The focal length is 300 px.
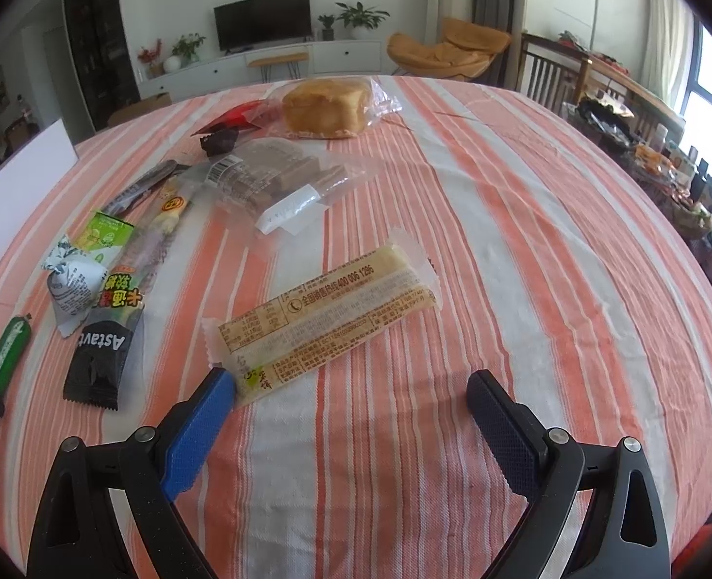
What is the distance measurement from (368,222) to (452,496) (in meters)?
0.147

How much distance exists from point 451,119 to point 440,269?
0.808 ft

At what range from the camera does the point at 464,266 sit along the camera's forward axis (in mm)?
152

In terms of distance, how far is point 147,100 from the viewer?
5.696ft

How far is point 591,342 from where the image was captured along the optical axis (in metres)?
0.120

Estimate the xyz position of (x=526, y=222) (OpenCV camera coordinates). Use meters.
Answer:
(0.116, -0.045, 0.176)

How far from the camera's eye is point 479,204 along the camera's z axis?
7.33 inches

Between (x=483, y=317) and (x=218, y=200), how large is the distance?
0.588 feet

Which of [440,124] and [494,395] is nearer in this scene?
[494,395]

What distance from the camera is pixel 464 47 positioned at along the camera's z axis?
1.496 meters

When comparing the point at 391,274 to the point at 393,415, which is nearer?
the point at 393,415

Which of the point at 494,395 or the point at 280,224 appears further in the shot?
the point at 280,224

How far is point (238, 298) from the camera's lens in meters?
0.139

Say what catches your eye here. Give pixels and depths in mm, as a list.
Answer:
- bagged bread loaf (326, 108): 222 mm
- long beige wafer bar (326, 315): 120 mm

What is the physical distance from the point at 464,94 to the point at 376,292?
433 millimetres

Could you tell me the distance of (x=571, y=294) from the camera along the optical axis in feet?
0.455

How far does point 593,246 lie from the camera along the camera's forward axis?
165 mm

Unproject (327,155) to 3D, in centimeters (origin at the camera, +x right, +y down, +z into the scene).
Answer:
(-2.3, -11.0, 22.7)
